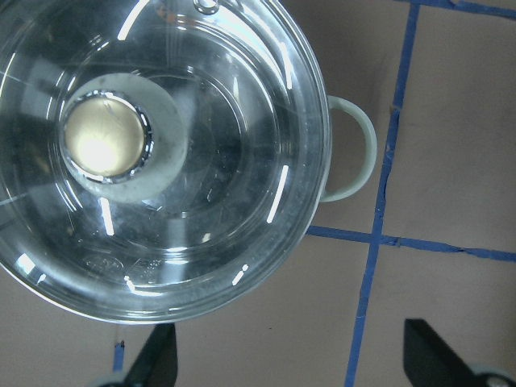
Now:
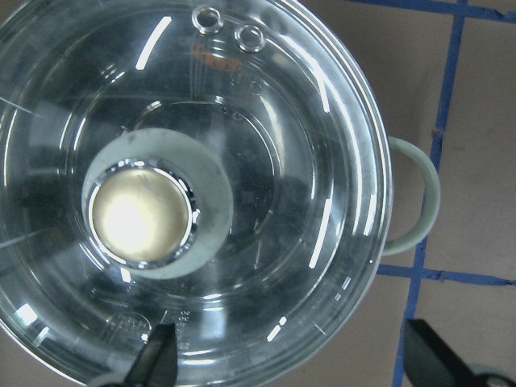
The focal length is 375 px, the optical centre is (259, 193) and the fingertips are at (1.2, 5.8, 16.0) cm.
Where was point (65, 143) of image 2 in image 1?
[55, 100]
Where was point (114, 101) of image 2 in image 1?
[99, 67]
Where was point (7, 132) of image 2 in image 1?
[2, 79]
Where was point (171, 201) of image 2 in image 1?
[129, 125]
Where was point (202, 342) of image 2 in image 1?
[168, 279]
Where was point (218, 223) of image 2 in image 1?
[174, 156]
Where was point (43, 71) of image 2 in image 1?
[35, 31]
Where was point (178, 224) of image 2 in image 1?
[134, 145]
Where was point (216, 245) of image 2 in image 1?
[172, 174]
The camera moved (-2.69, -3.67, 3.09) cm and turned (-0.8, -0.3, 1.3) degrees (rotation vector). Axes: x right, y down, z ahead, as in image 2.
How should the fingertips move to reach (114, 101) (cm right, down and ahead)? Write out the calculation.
In image 1: (99, 67)
Lens distortion: small
With the camera's turn undone = (99, 67) rotated by (0.8, 0.3, -1.3) degrees = (98, 65)
Parallax in y = 65 - 101 = -36 px
Pixels from centre = 65 - 193 = -128 px
Depth = (focal length × move down - pixels from centre × move ahead) / parallax = (375 × (-3.67) - (-128) × 3.09) / (-36) = (-1376.25 - (-395.52)) / (-36) = -980.73 / (-36) = 27.2 cm
Right of the camera = (x - centre x) × depth / focal length = (114 - 259) × 27.2 / 375 = -10.5 cm
Down from the camera = (y - centre y) × depth / focal length = (101 - 193) × 27.2 / 375 = -6.7 cm
Offset = (right, down, depth) - fingertips = (-10.5, -6.7, 27.2) - (1.2, 5.8, 16.0) = (-11.7, -12.5, 11.2) cm
Between the fingers? no
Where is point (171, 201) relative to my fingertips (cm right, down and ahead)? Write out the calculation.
In image 1: (129, 125)
Lens distortion: small
With the camera's turn undone = (129, 125) rotated by (0.8, 0.3, -1.3) degrees = (129, 123)
Parallax in y = 123 - 201 = -78 px
Pixels from centre = 123 - 193 = -70 px
Depth = (focal length × move down - pixels from centre × move ahead) / parallax = (375 × (-3.67) - (-70) × 3.09) / (-78) = (-1376.25 - (-216.3)) / (-78) = -1159.95 / (-78) = 14.9 cm
Right of the camera = (x - centre x) × depth / focal length = (171 - 259) × 14.9 / 375 = -3.5 cm
Down from the camera = (y - centre y) × depth / focal length = (201 - 193) × 14.9 / 375 = 0.3 cm
Offset = (right, down, depth) - fingertips = (-3.5, 0.3, 14.9) - (1.2, 5.8, 16.0) = (-4.7, -5.5, -1.1) cm
Between the fingers? no
